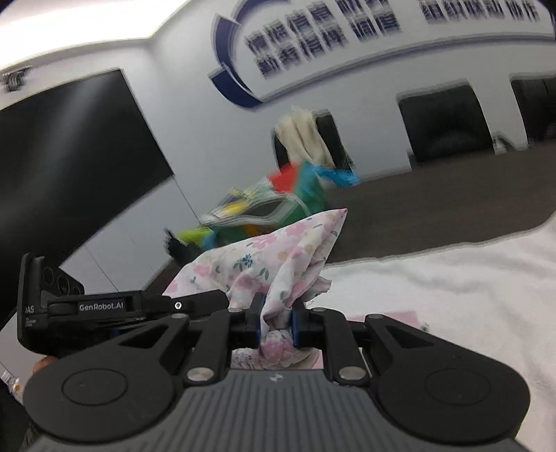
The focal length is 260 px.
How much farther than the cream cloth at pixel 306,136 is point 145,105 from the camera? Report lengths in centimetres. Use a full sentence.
Point 145,105 sits deeper in the scene than the cream cloth at pixel 306,136, by 65 centimetres.
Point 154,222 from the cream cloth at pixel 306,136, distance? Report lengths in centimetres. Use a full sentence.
The estimated distance from the cream cloth at pixel 306,136 to point 154,222 is 158 centimetres.
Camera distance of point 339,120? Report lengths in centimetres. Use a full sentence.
From the viewpoint of this photo, point 339,120 is 219 centimetres away.
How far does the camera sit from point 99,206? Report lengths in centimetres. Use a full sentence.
The scene depth at point 99,206 is 178 centimetres.
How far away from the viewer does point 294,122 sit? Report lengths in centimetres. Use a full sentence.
Relative to the camera, point 294,122 sits at a depth of 162 centimetres.
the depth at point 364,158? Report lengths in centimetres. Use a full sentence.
The depth of point 364,158 is 230 centimetres.
